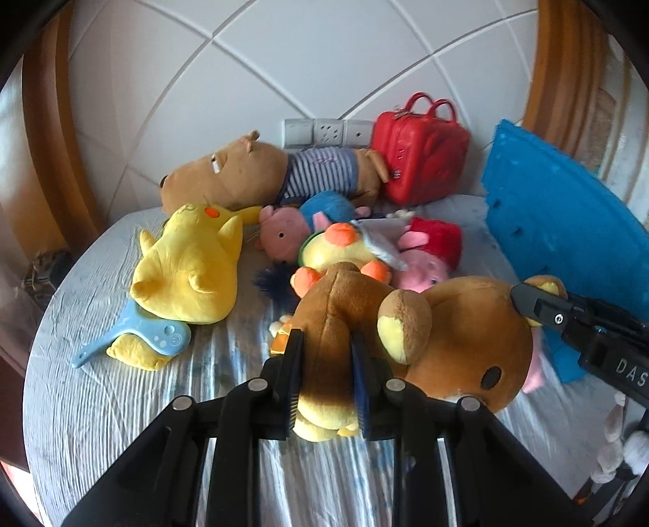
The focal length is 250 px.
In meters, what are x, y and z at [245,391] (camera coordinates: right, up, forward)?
(-0.026, -0.039, 0.073)

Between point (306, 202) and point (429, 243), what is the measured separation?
0.765 feet

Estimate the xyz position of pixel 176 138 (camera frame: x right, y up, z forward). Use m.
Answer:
(-0.398, 0.366, 0.508)

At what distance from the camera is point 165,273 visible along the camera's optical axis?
0.263m

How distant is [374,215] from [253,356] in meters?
0.345

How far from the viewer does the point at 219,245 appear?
1.039 ft

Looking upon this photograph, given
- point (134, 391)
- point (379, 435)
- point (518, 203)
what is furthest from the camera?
point (518, 203)

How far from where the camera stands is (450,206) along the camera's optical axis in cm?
64.5

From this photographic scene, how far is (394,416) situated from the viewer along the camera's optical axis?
6.9cm

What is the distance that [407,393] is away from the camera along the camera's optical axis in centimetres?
7.4

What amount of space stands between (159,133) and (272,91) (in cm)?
32.5

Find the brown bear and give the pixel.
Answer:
(426, 345)

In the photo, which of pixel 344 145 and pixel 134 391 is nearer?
pixel 134 391

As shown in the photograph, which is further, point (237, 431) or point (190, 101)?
point (190, 101)

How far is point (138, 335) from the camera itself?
0.273 m

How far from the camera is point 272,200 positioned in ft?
1.572

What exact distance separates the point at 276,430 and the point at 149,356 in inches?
11.76

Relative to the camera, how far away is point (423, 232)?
0.404 metres
